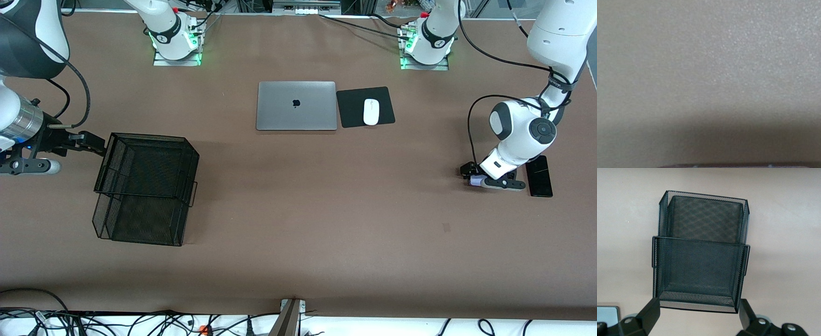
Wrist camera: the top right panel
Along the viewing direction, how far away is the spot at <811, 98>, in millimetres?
Approx. 132 mm

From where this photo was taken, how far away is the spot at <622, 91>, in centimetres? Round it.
Approx. 15 cm

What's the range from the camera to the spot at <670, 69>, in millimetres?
Approx. 146 mm

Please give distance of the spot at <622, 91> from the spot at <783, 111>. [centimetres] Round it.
Approx. 7 cm

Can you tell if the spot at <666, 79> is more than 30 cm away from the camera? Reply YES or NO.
NO

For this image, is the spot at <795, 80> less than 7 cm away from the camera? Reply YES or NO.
NO

